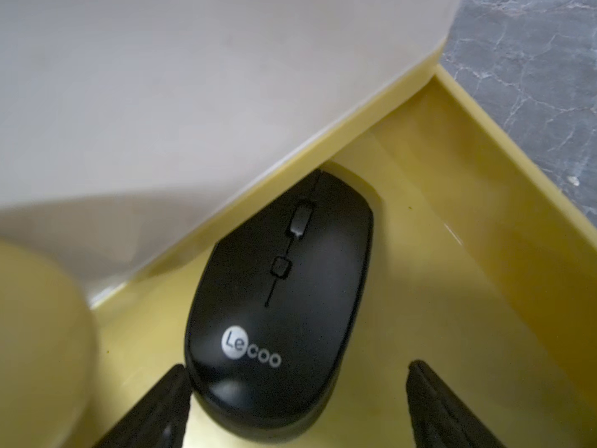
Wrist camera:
The estimated depth of the spot at x=201, y=310 from the camera is 0.10 m.
The nearer to the camera, of the spot at x=434, y=368 and the spot at x=103, y=440, is the spot at x=103, y=440.
The spot at x=149, y=368 appears at a camera distance of 0.12 m.
Measured point to point, the spot at x=341, y=331 and the spot at x=434, y=368 are 0.05 m apart.
From the lens, the spot at x=341, y=331 is about 0.09 m away.
The 3D distance between the spot at x=308, y=372 and the spot at x=201, y=310 comes to 0.04 m.
From the lens, the spot at x=265, y=381 is about 0.09 m away.
The range from the camera to the spot at x=308, y=372 is 0.09 m.
